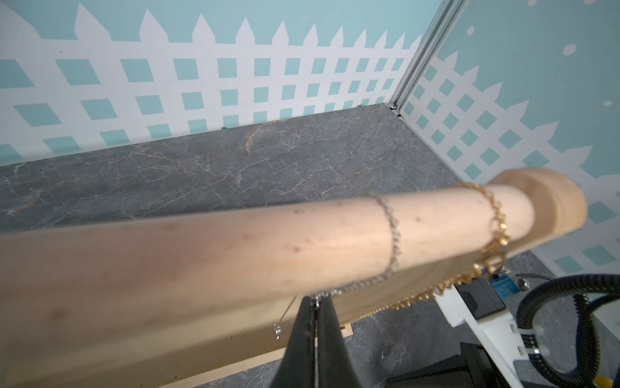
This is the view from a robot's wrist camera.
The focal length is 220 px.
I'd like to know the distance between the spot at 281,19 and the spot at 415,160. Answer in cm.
37.0 cm
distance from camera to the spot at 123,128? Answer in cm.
34.1 cm
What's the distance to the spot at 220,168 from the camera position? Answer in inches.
13.7 in
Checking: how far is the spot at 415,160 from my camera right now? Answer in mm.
488 mm
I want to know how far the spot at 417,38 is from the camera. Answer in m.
0.521 m
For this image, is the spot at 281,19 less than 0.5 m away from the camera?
yes
